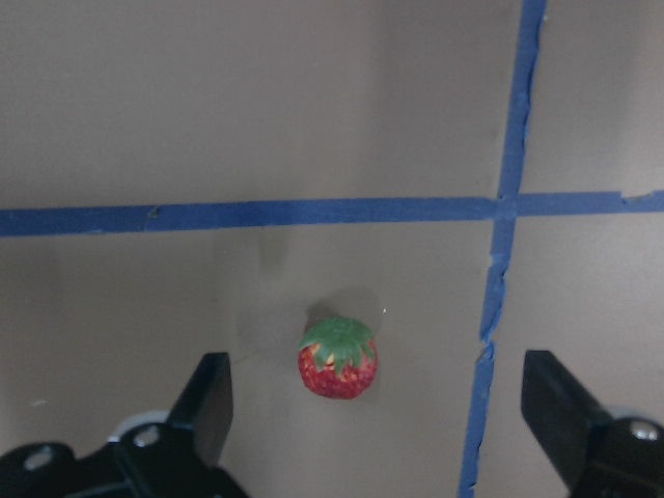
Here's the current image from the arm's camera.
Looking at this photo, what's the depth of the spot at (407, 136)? 18.3 cm from the camera.
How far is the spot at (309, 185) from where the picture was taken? I'd say 18.1 cm.
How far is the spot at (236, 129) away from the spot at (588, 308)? ~17.7 cm
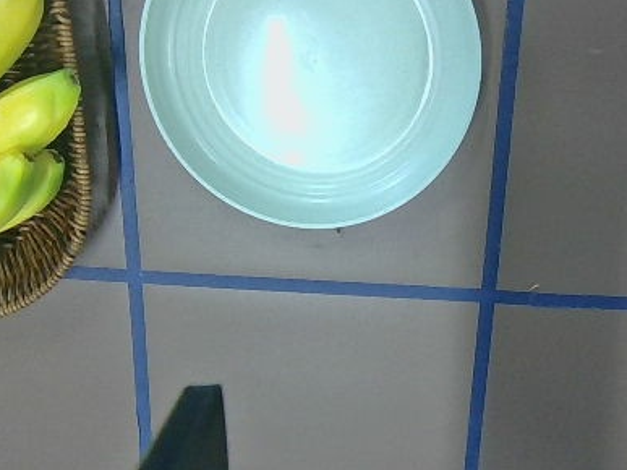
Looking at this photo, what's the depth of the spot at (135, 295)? 53.3 cm from the camera.
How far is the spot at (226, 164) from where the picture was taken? I'd say 47.3 cm.
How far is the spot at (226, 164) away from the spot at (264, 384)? ~16.6 cm
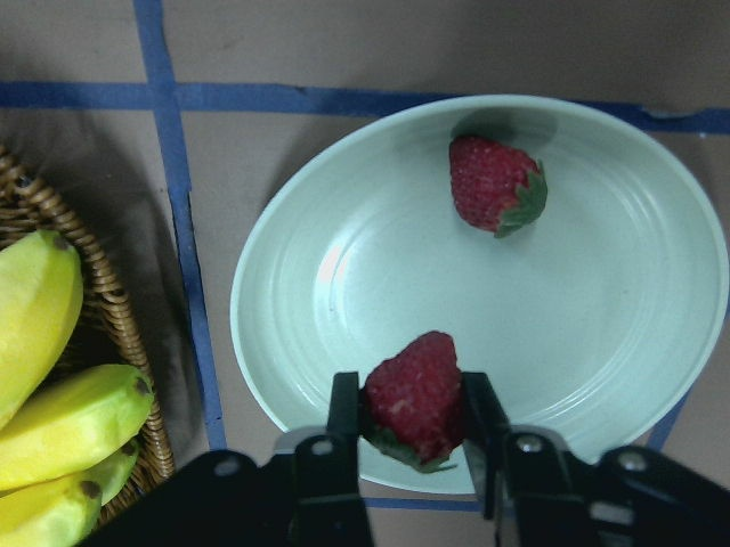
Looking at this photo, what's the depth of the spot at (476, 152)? 18.0 cm from the camera.
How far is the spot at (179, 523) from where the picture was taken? I'd say 8.9 cm.
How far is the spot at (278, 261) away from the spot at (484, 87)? ~9.9 cm
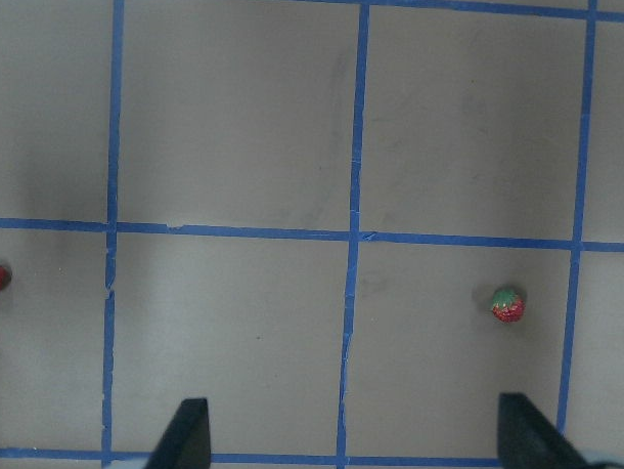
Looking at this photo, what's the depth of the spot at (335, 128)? 47.8 cm from the camera.
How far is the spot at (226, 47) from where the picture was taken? I'd say 46.8 cm.
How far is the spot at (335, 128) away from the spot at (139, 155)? ~19.6 cm
